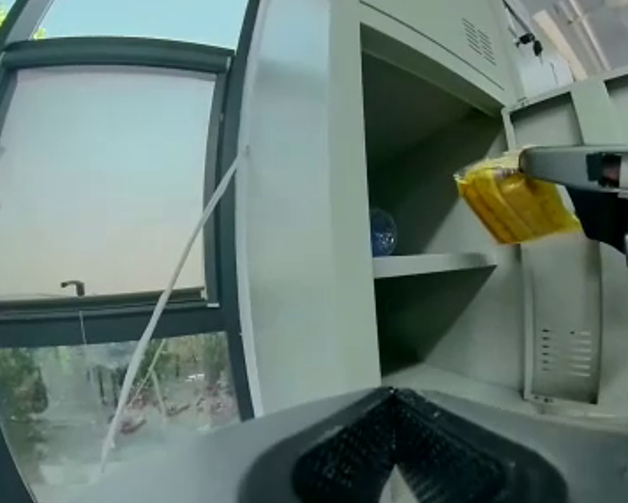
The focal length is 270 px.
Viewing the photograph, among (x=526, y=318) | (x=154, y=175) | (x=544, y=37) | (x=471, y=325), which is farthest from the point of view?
(x=154, y=175)

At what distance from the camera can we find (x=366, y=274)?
0.17 meters

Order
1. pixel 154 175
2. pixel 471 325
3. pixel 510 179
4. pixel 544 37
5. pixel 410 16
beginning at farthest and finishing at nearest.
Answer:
pixel 154 175, pixel 544 37, pixel 471 325, pixel 410 16, pixel 510 179

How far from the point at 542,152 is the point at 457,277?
0.940 ft

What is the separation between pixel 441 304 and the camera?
1.414 ft

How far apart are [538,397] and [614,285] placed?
0.599 feet

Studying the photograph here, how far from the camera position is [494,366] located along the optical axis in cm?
32.2

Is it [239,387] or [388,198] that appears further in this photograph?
[239,387]

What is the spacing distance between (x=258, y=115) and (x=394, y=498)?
22.55 inches

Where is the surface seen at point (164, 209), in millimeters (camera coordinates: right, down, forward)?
(-455, -126, 803)

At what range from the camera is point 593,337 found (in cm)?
18.9

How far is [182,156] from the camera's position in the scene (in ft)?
2.73

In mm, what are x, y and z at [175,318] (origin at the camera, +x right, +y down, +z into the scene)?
(-396, 183, 744)

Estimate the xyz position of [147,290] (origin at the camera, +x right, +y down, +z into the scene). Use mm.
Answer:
(-488, 107, 758)

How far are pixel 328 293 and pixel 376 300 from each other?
491 mm

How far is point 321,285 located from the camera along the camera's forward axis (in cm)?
18.3

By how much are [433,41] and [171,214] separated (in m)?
0.81

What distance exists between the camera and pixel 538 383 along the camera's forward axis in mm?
246

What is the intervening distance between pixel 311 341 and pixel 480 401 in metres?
0.28

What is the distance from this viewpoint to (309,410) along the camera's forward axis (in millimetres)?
86

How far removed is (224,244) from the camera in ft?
2.63

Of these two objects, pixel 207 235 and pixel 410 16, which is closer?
pixel 410 16

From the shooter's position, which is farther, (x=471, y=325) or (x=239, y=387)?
(x=239, y=387)
